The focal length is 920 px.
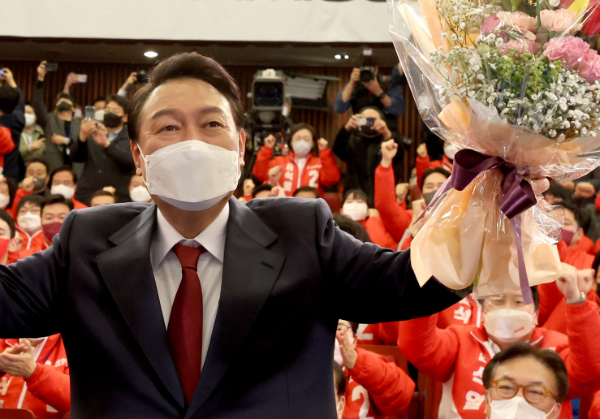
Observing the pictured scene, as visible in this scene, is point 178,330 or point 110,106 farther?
point 110,106

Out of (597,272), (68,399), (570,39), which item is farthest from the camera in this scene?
(597,272)

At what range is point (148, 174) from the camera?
137 cm

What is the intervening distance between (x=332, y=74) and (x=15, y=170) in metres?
4.25

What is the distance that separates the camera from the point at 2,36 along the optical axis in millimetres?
7953

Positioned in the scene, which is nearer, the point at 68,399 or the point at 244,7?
the point at 68,399

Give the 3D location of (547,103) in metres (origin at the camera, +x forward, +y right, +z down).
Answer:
(1.22, 0.31, -0.13)

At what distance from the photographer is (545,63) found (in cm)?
123

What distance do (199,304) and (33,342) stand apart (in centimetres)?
242

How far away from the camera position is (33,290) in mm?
1363

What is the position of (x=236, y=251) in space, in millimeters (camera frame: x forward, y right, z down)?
(1367, -94, 62)

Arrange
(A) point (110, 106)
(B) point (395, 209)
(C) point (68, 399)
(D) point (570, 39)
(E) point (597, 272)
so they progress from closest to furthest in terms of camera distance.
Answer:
(D) point (570, 39)
(C) point (68, 399)
(E) point (597, 272)
(B) point (395, 209)
(A) point (110, 106)

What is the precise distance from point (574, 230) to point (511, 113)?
4309mm

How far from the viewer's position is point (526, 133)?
1.25 m

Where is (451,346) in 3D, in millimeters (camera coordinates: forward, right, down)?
(3535, 568, 516)

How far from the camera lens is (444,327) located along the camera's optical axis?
4197 millimetres

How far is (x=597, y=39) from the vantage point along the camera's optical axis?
50.7 inches

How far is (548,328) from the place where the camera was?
4232 mm

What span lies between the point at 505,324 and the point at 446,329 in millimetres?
230

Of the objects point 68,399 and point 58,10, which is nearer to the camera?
point 68,399

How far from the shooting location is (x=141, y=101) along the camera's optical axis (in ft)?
4.81

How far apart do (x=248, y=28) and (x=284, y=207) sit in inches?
265

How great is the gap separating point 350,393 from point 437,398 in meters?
0.35
